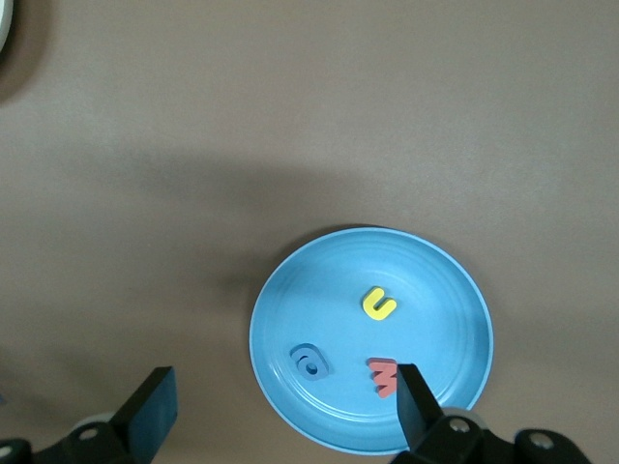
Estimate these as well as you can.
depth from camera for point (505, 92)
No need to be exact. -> 289 millimetres
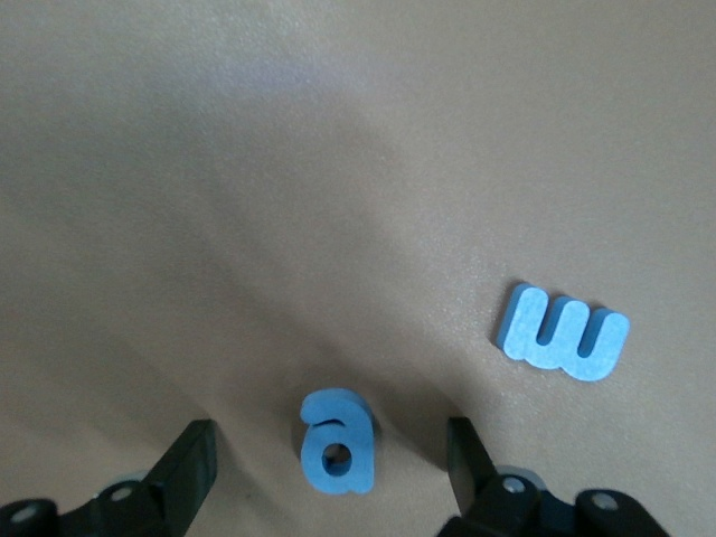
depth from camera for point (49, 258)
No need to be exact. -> 142 millimetres
